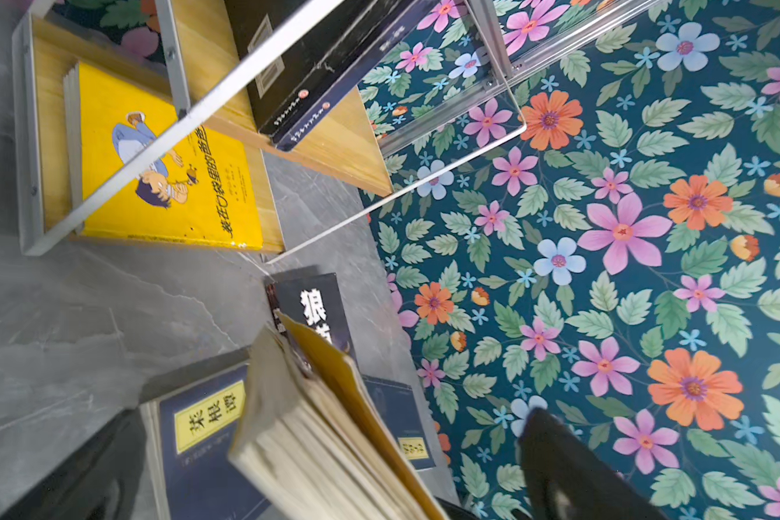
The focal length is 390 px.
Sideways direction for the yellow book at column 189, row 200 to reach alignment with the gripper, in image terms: right.
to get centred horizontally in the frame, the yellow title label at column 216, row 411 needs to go right.
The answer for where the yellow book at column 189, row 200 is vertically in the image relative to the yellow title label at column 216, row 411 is up.
